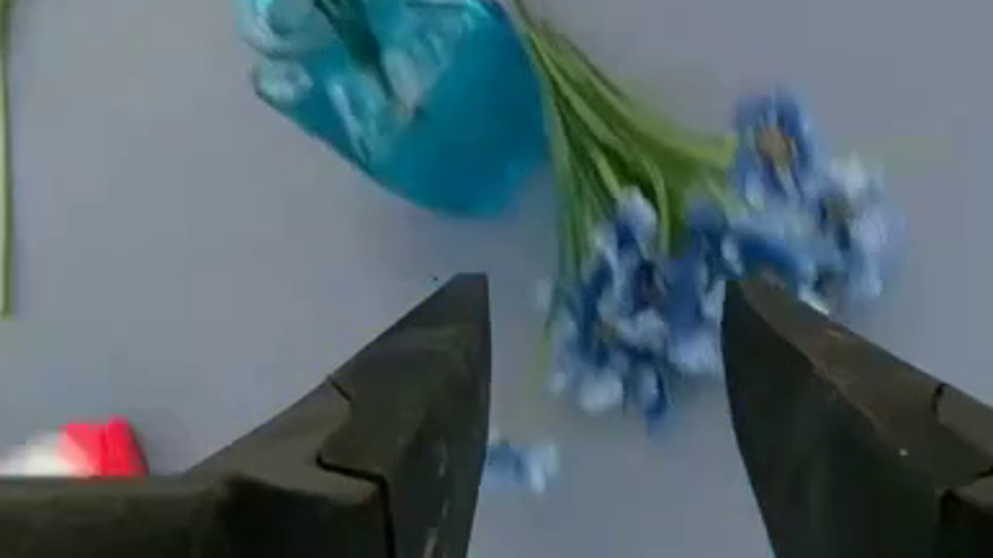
<question>If we keep only the pixel columns to the left of the blue sprig's center, is the blue vase's center kept?</question>
<answer>yes</answer>
<question>Tapping the blue sprig on its left edge sends it which way, toward the centre or away from the centre of the image?</question>
<answer>away from the centre</answer>
<question>If I crop the image to keep only what lies right of the gripper, will the blue vase still be in the crop?</question>
<answer>no</answer>
